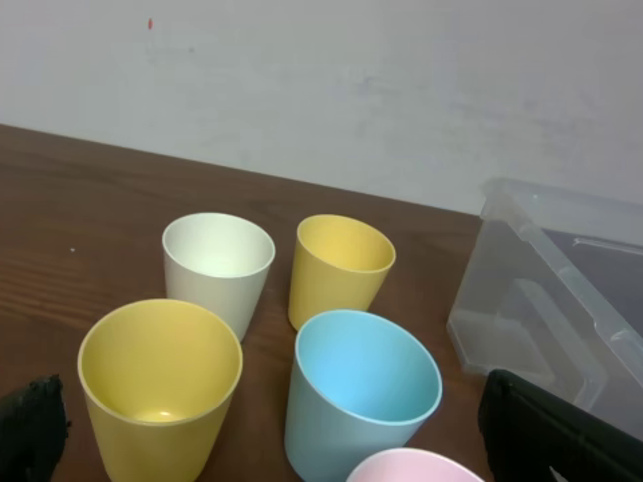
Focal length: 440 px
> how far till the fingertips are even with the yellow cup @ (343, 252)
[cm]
24.8 centimeters
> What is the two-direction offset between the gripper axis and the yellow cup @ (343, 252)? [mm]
66 millimeters to the right, 93 millimeters down
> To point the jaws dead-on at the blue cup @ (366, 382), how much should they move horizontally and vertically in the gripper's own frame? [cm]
6.4 centimeters to the right, 12.6 centimeters down
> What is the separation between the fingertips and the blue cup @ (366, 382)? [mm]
195 millimeters
